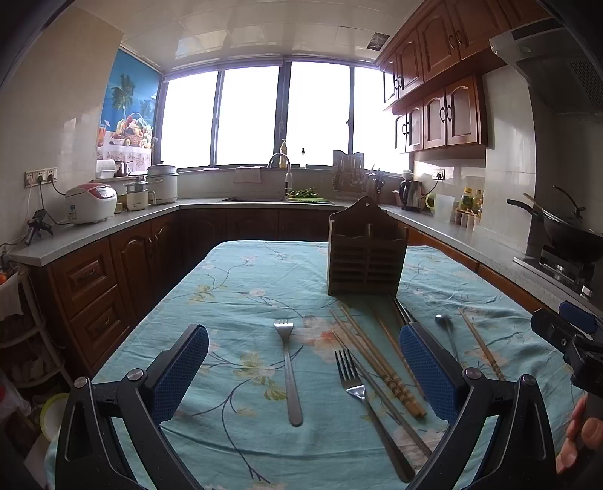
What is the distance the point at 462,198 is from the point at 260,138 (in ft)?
5.89

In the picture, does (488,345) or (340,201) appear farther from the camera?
(340,201)

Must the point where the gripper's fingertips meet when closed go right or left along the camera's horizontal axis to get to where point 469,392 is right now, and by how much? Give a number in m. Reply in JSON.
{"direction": "right", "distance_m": 0.052}

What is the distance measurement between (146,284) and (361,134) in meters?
2.17

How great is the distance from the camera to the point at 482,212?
912mm

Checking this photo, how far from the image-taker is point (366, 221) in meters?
0.46

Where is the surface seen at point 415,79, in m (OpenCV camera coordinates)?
(0.755, -1.228, 1.102)

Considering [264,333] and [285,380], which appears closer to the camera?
[285,380]

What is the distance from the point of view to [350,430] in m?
0.17

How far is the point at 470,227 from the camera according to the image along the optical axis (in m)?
1.03

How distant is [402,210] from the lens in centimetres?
153.5

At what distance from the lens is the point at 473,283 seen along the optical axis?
1.634ft

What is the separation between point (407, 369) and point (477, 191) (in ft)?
4.68

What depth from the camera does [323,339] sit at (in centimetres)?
31.6

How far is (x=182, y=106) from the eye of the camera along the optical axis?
70.40 inches

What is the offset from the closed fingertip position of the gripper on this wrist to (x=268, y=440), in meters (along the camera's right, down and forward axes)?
(-0.033, 0.131, 0.031)

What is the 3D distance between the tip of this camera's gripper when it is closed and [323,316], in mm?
252

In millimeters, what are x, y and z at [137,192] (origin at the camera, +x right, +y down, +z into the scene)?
(-1091, -427, 1181)

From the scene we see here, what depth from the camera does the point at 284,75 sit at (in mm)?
1752

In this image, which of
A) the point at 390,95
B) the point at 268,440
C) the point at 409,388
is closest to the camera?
the point at 268,440

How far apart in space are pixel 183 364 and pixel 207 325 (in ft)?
0.90

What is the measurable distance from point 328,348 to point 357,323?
81mm

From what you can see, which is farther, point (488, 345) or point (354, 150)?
point (354, 150)

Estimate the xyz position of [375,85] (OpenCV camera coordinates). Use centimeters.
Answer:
(71.3, -175.7, 180.4)

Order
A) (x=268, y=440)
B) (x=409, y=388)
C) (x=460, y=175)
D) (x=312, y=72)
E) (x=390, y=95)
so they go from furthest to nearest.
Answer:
(x=312, y=72), (x=390, y=95), (x=460, y=175), (x=409, y=388), (x=268, y=440)

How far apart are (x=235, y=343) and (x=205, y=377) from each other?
0.07 meters

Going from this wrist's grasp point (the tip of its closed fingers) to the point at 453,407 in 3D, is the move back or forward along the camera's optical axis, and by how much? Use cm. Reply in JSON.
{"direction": "back", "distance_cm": 7.8}
